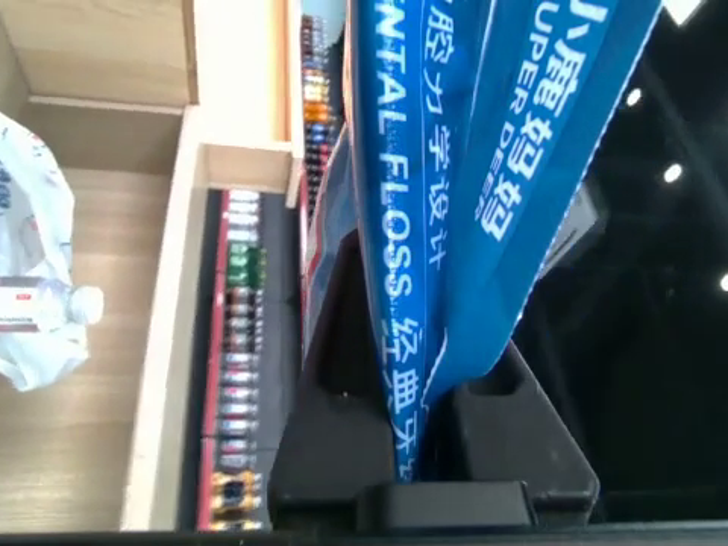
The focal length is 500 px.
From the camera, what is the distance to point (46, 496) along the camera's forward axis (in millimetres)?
605

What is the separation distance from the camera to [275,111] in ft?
3.501

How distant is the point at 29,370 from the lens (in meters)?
0.533

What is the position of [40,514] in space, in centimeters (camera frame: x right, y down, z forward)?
(-39.9, 29.8, 59.2)

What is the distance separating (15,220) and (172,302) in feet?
0.736

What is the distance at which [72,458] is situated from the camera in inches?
25.11

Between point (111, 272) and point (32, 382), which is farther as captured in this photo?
point (111, 272)

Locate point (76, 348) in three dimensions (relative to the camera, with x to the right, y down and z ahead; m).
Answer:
(-0.336, 0.088, 0.564)

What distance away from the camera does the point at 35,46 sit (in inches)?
28.41

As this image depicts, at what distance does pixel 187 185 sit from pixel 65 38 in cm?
28.9

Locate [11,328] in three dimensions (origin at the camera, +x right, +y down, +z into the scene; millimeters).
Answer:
(-361, 57, 491)

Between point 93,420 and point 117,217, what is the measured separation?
0.361m

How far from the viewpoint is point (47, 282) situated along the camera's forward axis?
508mm

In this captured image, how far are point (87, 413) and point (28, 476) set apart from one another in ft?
0.323

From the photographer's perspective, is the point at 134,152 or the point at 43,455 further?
the point at 134,152

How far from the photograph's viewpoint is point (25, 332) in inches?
19.84

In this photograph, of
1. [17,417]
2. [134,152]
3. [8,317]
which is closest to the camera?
[8,317]

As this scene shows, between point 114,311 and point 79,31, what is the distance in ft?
1.384

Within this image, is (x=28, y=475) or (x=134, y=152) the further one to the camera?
(x=134, y=152)

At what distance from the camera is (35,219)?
1.975ft

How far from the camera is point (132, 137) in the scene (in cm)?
85.6

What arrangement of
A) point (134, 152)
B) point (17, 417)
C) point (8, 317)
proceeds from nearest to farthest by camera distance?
point (8, 317) → point (17, 417) → point (134, 152)

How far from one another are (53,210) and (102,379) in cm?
25.4
